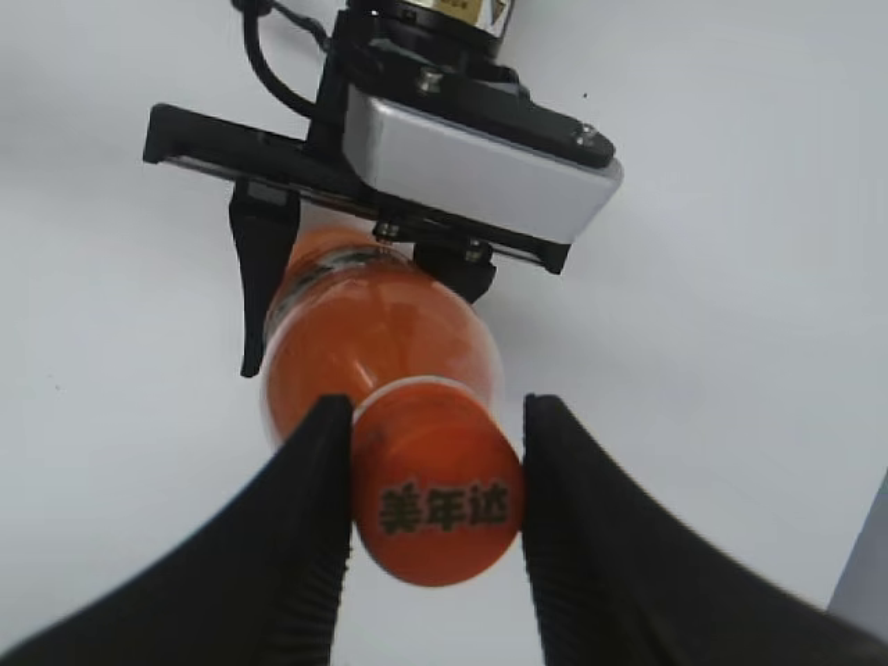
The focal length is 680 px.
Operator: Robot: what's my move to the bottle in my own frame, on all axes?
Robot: Left 1.7 cm, up 0.6 cm, forward 3.9 cm.
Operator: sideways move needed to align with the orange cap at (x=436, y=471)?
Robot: Left 0.1 cm.
